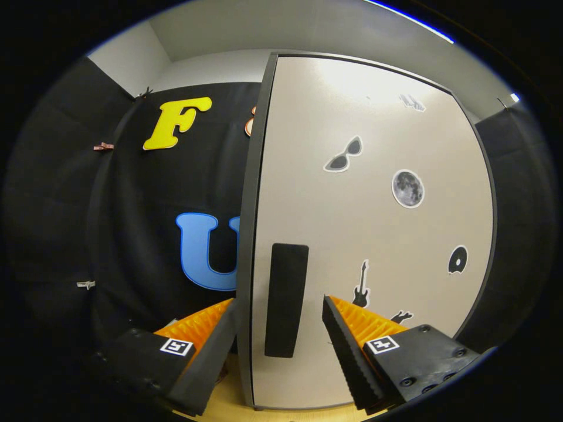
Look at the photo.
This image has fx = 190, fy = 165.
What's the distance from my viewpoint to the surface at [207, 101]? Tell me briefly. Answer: 695 mm or so.
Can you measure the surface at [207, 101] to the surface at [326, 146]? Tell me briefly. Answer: Around 811 mm.
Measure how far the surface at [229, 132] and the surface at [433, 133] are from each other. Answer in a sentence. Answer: My estimate is 681 mm.
